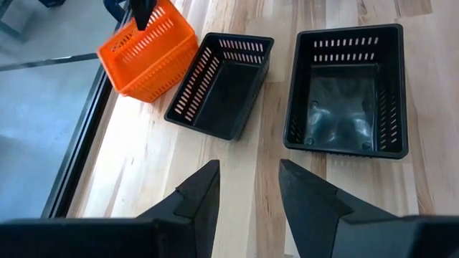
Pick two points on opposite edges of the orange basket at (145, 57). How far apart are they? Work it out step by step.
Physical span: about 14.6 cm
Opposite edges: (126, 24), (174, 85)
Span in the image = sqrt((174 - 126)^2 + (85 - 24)^2) = 78 px
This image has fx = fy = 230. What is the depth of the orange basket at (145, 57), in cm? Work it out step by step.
Distance = focal length * physical span / span in the image = 230 * 14.6 / 78 = 43.1 cm
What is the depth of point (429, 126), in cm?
26.1
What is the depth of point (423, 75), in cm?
28.4
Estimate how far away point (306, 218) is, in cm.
7.8
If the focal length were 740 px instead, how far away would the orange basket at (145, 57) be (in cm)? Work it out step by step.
Distance = focal length * physical span / span in the image = 740 * 14.6 / 78 = 138.5 cm
